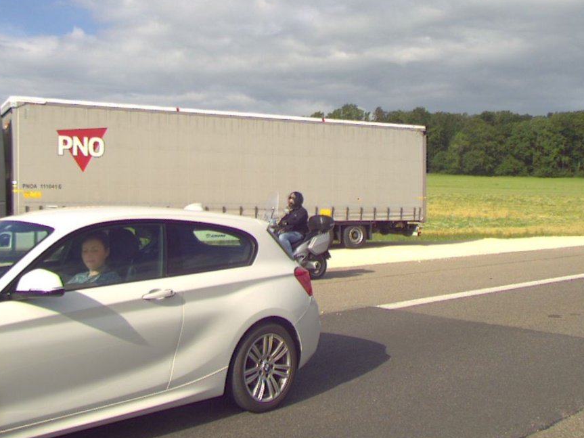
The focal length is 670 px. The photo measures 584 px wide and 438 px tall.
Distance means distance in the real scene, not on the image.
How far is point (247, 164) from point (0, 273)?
16244 mm

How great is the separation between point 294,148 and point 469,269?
7.40 meters

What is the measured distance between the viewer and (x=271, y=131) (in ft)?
66.8

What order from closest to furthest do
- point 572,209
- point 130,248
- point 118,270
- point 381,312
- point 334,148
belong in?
point 118,270 < point 130,248 < point 381,312 < point 334,148 < point 572,209

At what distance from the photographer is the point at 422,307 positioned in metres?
9.80

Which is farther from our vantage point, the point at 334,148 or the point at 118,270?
the point at 334,148

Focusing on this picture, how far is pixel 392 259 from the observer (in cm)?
1781

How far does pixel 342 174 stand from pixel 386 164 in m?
1.82

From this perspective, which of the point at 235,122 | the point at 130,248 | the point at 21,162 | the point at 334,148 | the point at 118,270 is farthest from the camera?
the point at 334,148

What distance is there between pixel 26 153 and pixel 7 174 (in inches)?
27.3

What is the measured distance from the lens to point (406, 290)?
38.0ft

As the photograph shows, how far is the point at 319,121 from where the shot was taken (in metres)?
21.2

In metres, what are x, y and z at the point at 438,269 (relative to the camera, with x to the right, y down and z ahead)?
(3.18, 1.05, 15.14)

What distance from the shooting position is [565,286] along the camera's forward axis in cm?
1234

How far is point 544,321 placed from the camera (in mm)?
8779

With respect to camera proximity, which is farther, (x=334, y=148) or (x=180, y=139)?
(x=334, y=148)

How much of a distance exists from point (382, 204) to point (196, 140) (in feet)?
22.6

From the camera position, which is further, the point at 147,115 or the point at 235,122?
the point at 235,122

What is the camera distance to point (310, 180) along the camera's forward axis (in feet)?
69.2

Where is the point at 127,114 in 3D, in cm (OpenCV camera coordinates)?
(-453, -276, 1804)

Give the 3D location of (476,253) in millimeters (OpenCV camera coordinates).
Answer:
(5281, 957, 20157)

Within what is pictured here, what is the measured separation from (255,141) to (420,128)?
6387 mm

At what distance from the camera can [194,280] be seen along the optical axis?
4375mm
